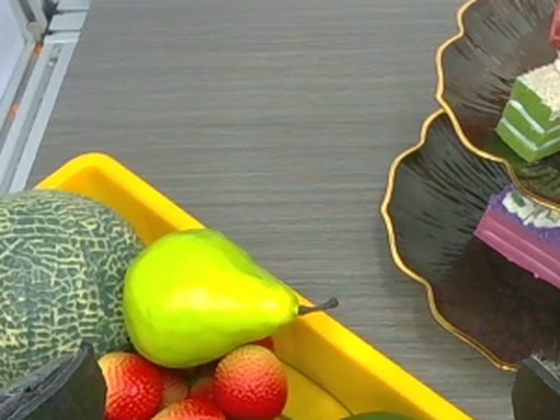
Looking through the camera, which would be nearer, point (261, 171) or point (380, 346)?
point (380, 346)

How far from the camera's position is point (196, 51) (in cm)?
63.6

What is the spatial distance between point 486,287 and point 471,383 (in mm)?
63

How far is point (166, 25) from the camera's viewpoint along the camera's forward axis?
2.173ft

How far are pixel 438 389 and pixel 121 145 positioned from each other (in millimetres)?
305

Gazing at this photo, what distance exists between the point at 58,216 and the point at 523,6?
272mm

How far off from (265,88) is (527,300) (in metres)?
0.274

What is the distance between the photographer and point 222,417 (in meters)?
0.355

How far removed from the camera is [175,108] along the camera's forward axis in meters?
0.592

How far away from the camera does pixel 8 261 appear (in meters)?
0.355

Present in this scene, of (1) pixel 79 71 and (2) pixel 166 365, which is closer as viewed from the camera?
(2) pixel 166 365

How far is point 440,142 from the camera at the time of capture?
0.497m

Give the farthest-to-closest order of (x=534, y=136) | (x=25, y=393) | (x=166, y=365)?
(x=166, y=365), (x=534, y=136), (x=25, y=393)

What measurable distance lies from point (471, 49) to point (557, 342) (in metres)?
0.173

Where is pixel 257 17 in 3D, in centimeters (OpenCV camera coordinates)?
(-1.8, -16.6, 65.8)

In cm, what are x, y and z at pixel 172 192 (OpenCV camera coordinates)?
(-7.6, -1.2, 53.5)

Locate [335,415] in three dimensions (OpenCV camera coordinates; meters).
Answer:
(0.032, 0.116, 0.403)

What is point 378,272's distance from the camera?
47.1cm

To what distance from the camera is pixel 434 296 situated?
414 mm

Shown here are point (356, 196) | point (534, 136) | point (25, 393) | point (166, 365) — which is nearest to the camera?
point (25, 393)

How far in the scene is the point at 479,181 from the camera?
1.613 ft

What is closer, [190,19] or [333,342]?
[333,342]

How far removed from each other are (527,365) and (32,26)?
0.673 metres
